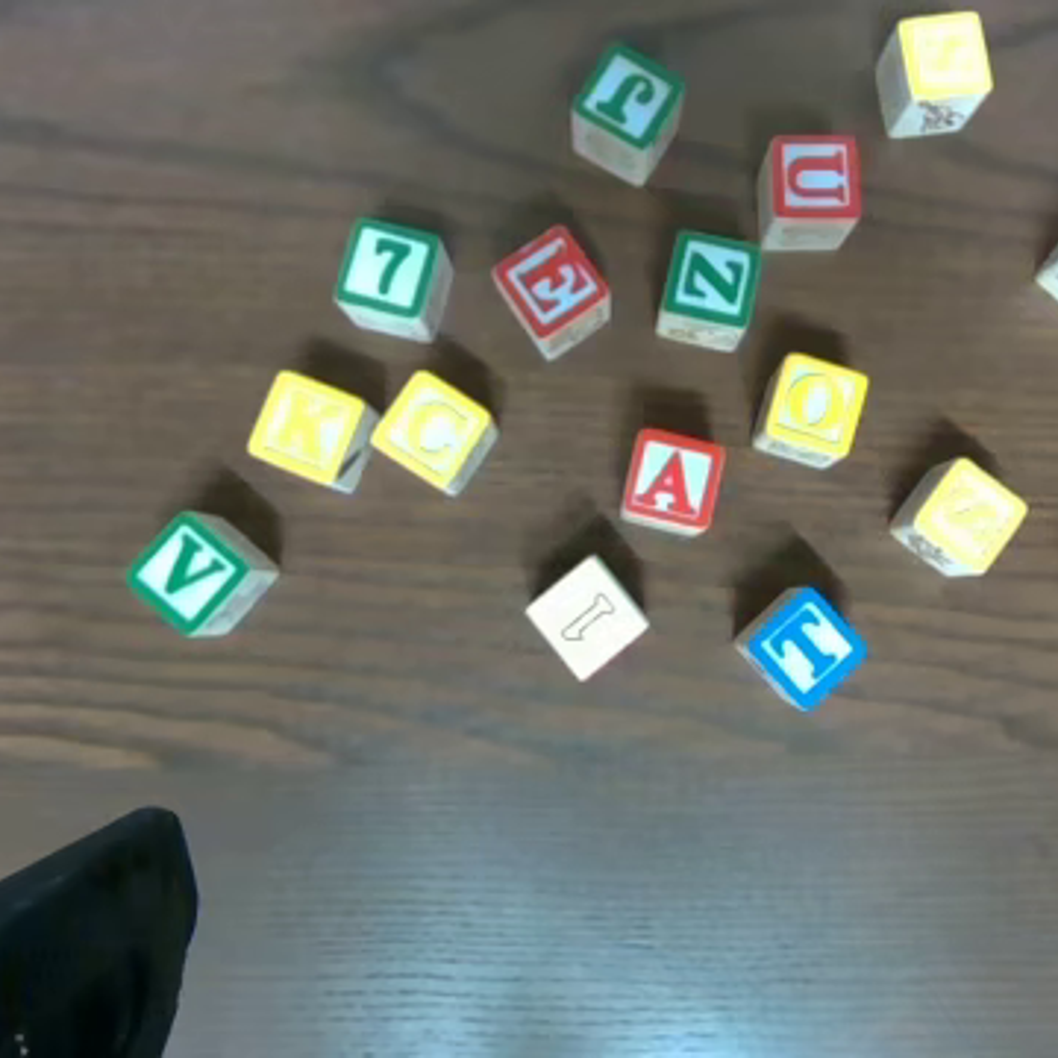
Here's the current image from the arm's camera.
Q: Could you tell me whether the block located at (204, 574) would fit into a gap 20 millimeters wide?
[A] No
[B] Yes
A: A
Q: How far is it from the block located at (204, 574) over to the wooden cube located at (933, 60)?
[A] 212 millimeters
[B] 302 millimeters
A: B
